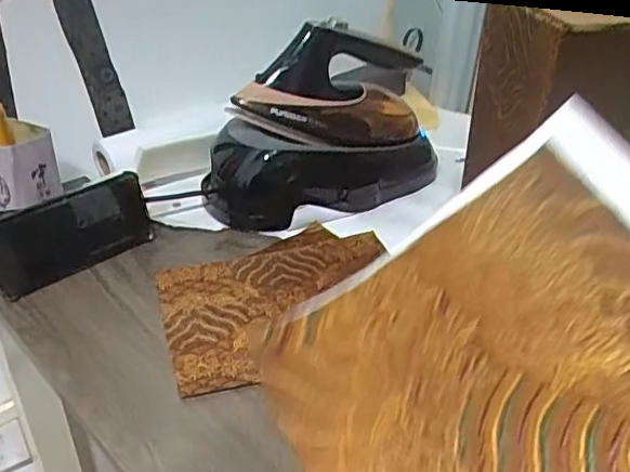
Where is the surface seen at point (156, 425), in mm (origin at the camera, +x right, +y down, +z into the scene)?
(-123, 147, 488)

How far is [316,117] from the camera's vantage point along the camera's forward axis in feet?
2.403

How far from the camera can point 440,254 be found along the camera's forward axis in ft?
0.754

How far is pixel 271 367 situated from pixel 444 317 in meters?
0.064

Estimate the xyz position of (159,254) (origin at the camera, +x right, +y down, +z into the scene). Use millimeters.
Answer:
(-170, 21, 691)

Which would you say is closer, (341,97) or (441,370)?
(441,370)

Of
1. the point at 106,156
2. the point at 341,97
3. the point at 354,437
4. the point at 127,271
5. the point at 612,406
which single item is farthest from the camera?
the point at 106,156

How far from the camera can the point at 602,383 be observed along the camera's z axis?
189 millimetres

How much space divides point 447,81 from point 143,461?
71.9 centimetres

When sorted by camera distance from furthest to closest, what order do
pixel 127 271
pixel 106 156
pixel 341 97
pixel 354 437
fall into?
pixel 106 156 → pixel 341 97 → pixel 127 271 → pixel 354 437

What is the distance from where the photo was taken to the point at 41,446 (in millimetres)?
970

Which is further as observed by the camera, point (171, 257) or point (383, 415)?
point (171, 257)

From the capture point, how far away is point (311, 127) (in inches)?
28.79

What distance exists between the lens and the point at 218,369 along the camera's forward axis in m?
0.531

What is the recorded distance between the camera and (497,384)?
0.668 feet

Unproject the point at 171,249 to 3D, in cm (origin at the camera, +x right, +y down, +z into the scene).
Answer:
(-16.0, 1.5, 70.4)

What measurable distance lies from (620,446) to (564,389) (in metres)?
0.022

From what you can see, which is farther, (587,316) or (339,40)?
(339,40)

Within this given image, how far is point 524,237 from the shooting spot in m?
0.214

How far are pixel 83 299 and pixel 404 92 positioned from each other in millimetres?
589

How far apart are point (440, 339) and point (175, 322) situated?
0.412 meters

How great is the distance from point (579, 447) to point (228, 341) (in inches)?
15.87

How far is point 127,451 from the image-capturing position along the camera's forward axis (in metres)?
0.466
